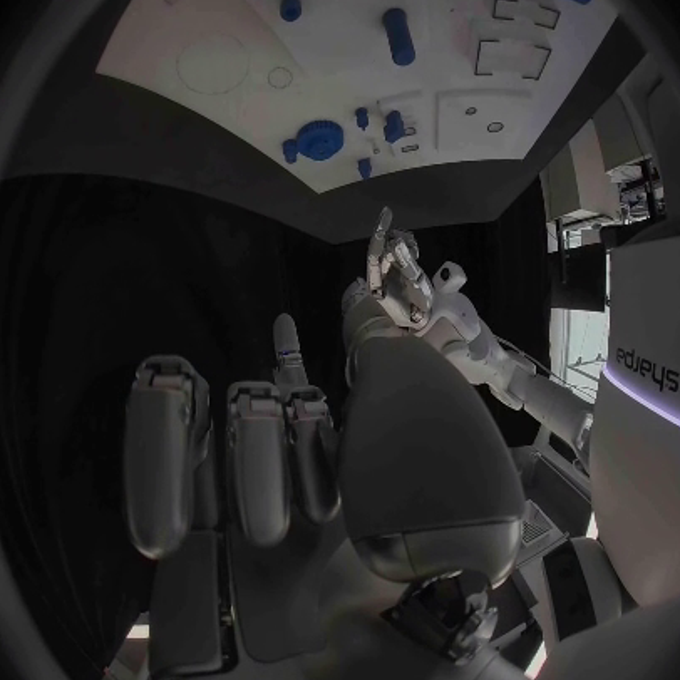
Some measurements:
<question>In terms of distance from the camera, does the spot at <288, 170> exceed the spot at <377, 141>?
A) No
B) Yes</question>
<answer>B</answer>
<question>In terms of distance from the camera, does the spot at <525, 322> exceed the spot at <476, 300>?
A) Yes
B) No</question>
<answer>B</answer>
<question>In terms of distance from the camera, does the spot at <275, 154> exceed the spot at <332, 124>?
A) Yes
B) No</question>
<answer>A</answer>
